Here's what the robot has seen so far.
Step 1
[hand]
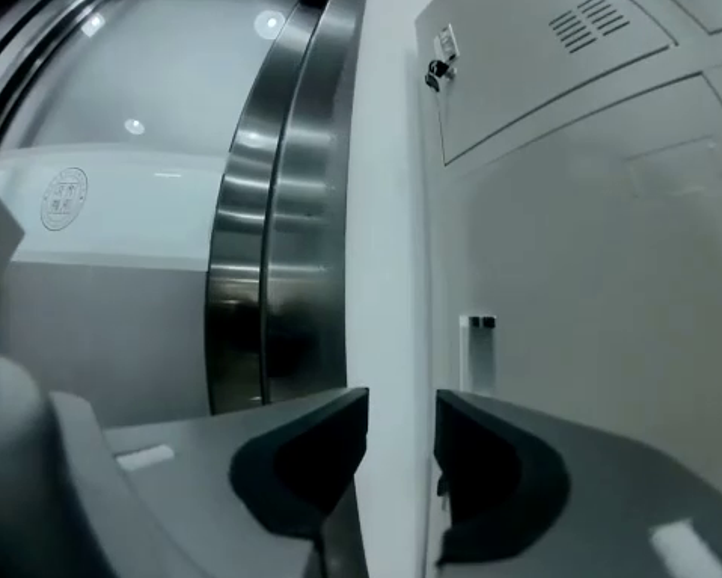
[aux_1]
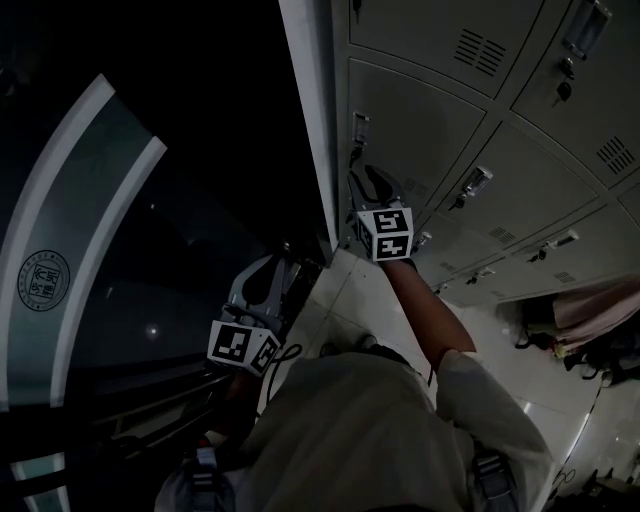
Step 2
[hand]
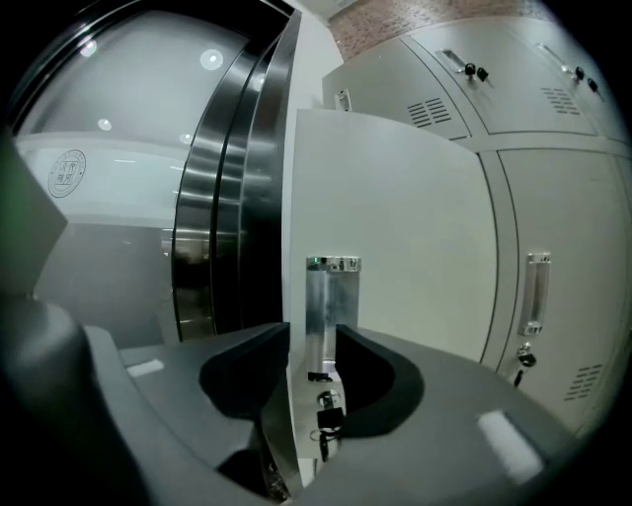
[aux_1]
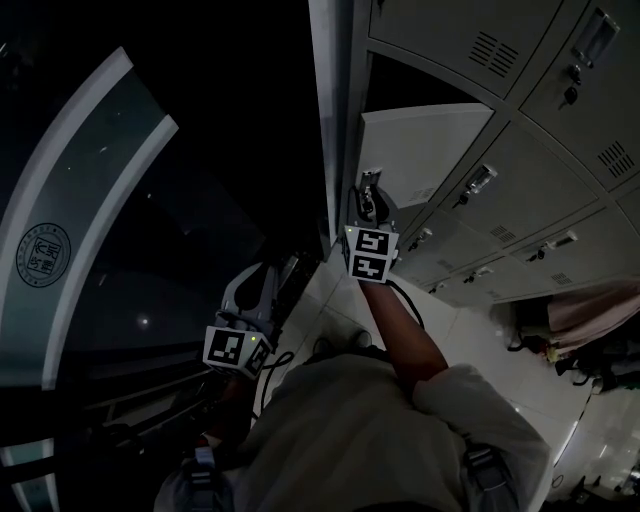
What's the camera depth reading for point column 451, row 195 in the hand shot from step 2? The z-distance from the camera to point column 451, row 195 in the hand shot from step 2 is 173 millimetres.
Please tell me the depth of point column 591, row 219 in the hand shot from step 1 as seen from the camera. The camera is separated from point column 591, row 219 in the hand shot from step 1 by 108 millimetres.
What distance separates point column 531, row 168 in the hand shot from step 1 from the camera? From the lens, point column 531, row 168 in the hand shot from step 1 is about 147 millimetres away.
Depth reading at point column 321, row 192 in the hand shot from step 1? The distance between the lens and point column 321, row 192 in the hand shot from step 1 is 252 millimetres.
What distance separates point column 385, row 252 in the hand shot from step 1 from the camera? In camera coordinates, point column 385, row 252 in the hand shot from step 1 has a depth of 264 millimetres.
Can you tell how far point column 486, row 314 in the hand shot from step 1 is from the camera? The distance between the camera and point column 486, row 314 in the hand shot from step 1 comes out to 206 millimetres.
